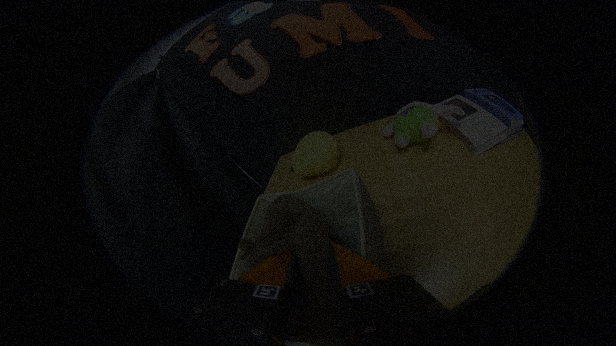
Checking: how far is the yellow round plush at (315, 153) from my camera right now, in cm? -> 45
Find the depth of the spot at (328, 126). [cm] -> 70
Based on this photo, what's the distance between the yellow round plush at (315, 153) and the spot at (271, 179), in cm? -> 33
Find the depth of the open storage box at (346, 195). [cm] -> 23
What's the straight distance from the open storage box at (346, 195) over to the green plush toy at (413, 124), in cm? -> 28
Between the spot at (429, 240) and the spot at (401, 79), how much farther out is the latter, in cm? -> 23
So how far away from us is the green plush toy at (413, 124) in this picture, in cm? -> 31
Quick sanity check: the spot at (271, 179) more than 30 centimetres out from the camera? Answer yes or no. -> yes
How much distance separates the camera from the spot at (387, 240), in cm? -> 26
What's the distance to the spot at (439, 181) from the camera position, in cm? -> 27
